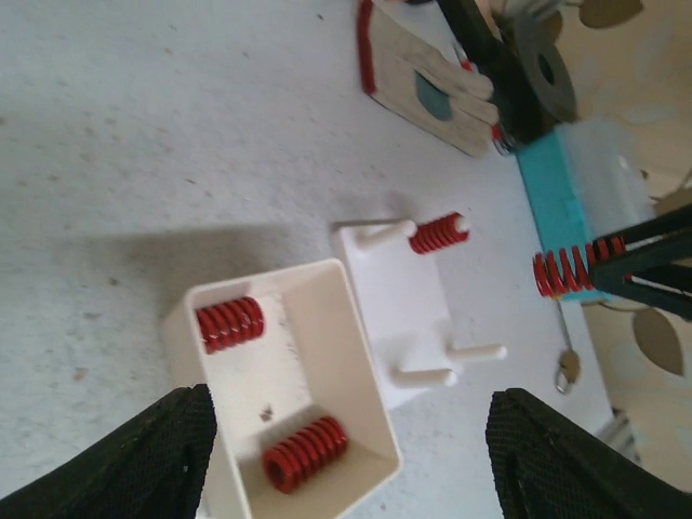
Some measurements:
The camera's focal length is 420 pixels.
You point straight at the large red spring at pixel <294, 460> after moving 1.5 in left and 6.1 in down.
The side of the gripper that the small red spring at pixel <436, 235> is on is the right.
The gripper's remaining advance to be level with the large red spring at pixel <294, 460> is 4.5 in.
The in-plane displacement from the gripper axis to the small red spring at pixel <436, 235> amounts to 2.9 in right and 3.0 in down.
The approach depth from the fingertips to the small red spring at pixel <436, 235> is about 11.9 in.
